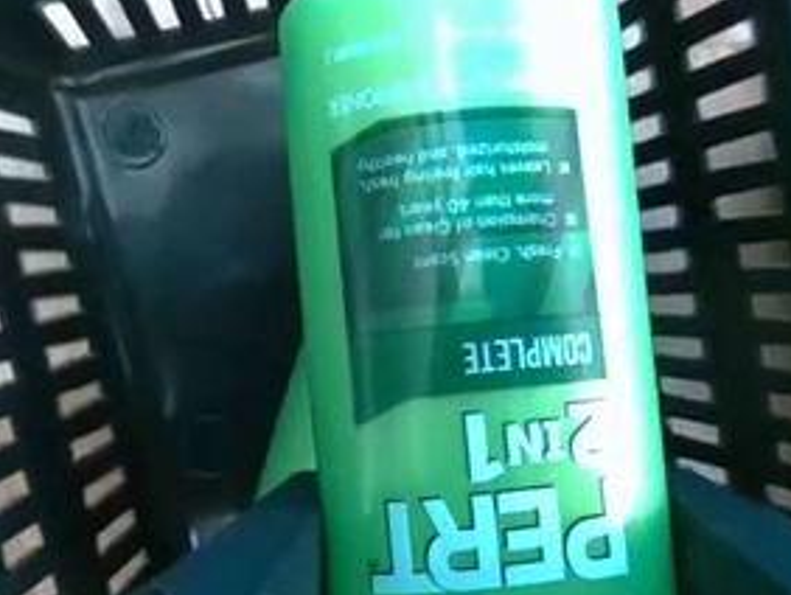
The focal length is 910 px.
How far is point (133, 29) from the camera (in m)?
0.133
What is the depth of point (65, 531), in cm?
12.2
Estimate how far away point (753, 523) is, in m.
0.087
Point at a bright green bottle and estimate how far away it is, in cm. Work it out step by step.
Location: (475, 262)
Opposite edges: (311, 417), (655, 396)
Apparent span = sqrt((655 - 311)^2 + (417 - 396)^2) = 345 px
True span ≈ 3.6 cm
Depth = focal length * true span / apparent span = 910 * 3.6 / 345 = 9.5 cm
